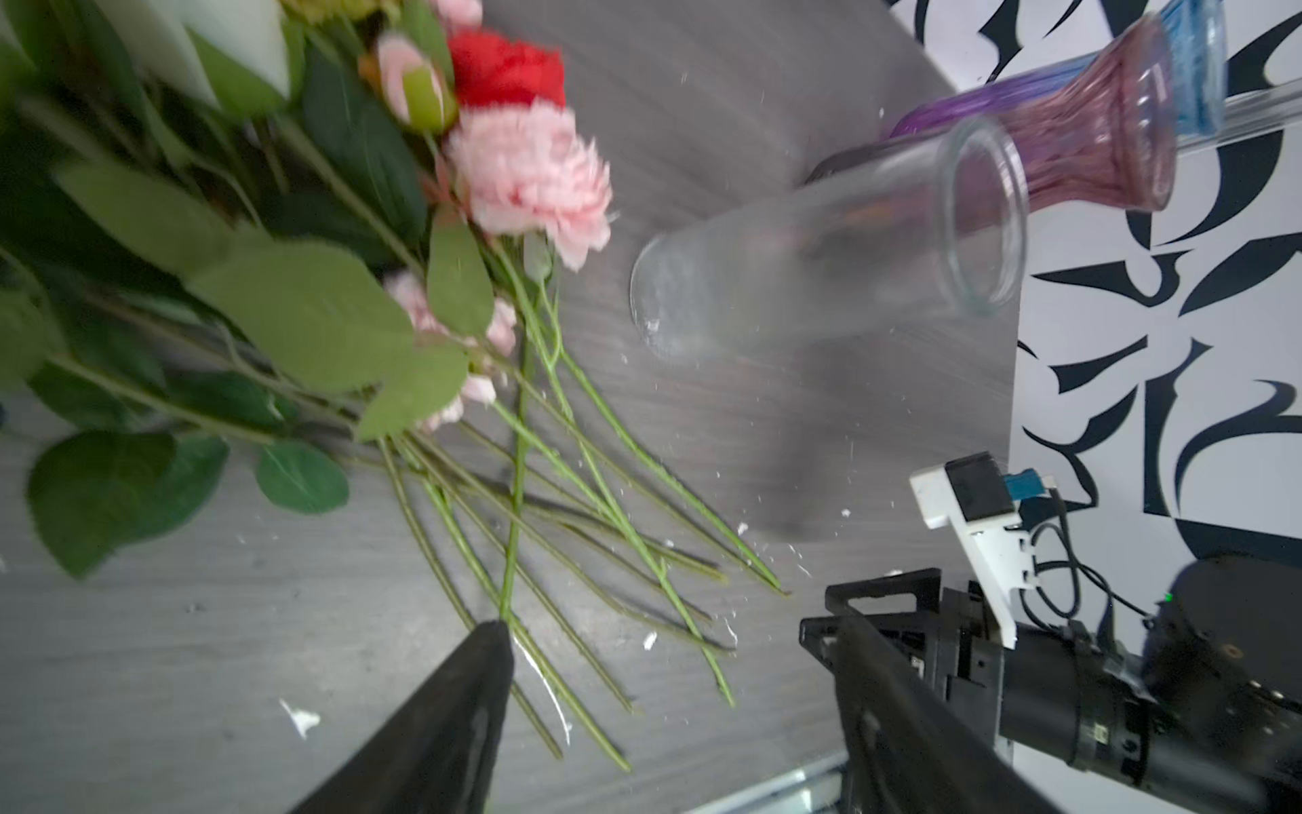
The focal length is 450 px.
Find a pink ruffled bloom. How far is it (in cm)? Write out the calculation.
Location: (536, 176)
Opposite edges: (508, 233), (564, 109)
Apparent span = sqrt((564 - 508)**2 + (233 - 109)**2) = 136 px
Real span ~ 5.9 cm
Distance = focal length * real span / apparent span = 450 * 5.9 / 136 = 19.5 cm
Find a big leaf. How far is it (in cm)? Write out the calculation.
Location: (300, 295)
Opposite edges: (266, 355), (354, 255)
Apparent span = sqrt((354 - 266)**2 + (355 - 255)**2) = 133 px
Real span ~ 4.4 cm
Distance = focal length * real span / apparent span = 450 * 4.4 / 133 = 14.9 cm
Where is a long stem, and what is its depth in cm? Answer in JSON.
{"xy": [395, 479], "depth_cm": 22.4}
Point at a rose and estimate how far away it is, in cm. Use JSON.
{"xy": [504, 72], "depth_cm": 21.2}
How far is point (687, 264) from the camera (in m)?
0.260
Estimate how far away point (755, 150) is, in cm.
37.6
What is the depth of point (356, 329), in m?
0.166
